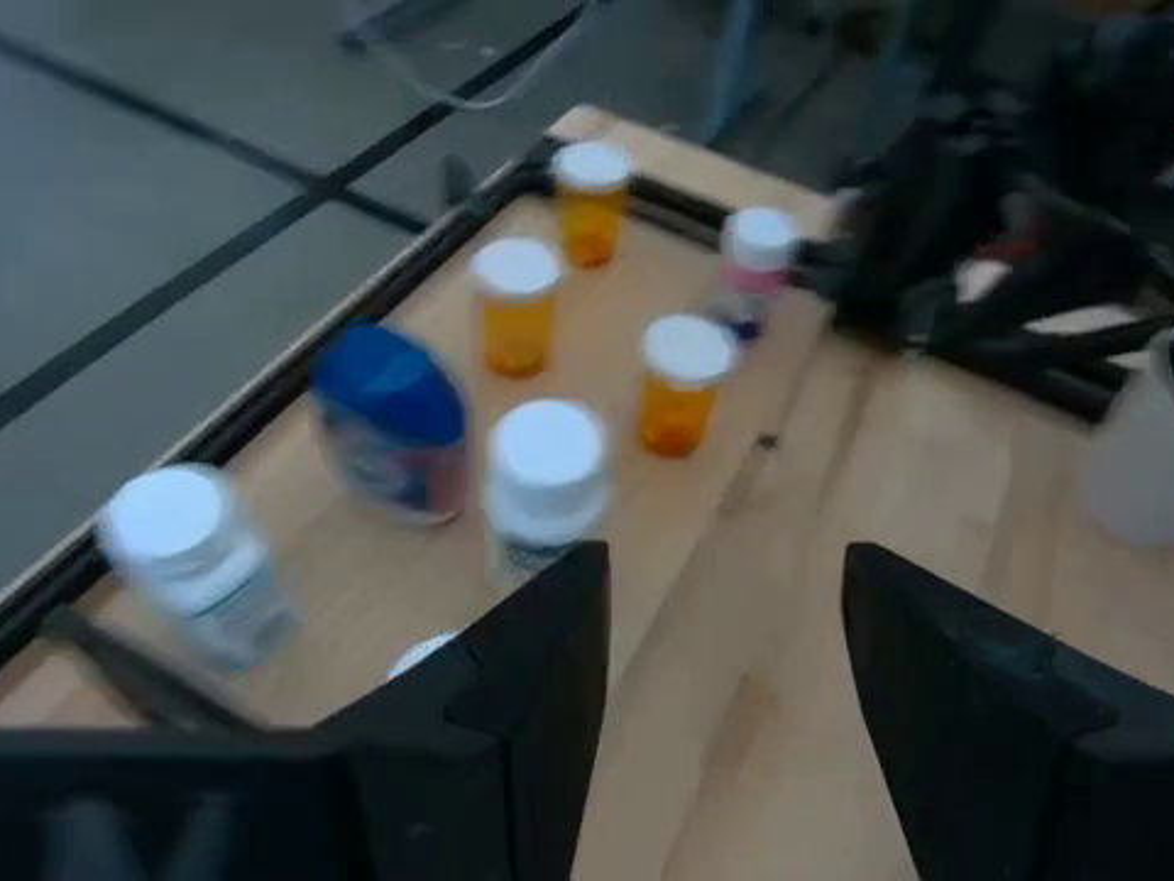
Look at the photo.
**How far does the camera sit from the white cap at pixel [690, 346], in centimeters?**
I'd say 38.8 centimeters.

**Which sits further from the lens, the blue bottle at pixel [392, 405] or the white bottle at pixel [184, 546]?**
The blue bottle is further away.

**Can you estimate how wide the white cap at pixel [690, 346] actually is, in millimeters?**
Roughly 45 millimeters.

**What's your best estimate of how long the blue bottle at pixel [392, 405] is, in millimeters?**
It's about 95 millimeters long.

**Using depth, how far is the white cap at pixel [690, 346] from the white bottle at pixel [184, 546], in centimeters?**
I get 22.9 centimeters.

